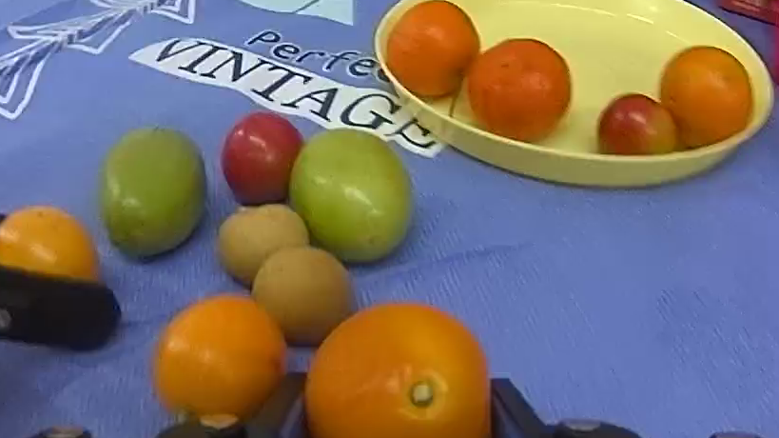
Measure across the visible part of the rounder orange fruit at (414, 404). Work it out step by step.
Real size ~ 3.2 cm
Opposite edges: (307, 407), (490, 403)
Size in pixels = sqrt((490 - 307)**2 + (407 - 403)**2) = 183 px
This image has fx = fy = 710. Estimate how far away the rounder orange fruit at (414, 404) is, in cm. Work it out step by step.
Depth = focal length * real size / size in pixels = 710 * 3.2 / 183 = 12.4 cm
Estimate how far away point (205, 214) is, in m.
0.234
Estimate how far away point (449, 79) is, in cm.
28.4
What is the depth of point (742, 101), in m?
0.246
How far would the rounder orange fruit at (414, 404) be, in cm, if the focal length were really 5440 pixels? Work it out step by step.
Depth = focal length * real size / size in pixels = 5440 * 3.2 / 183 = 95.1 cm
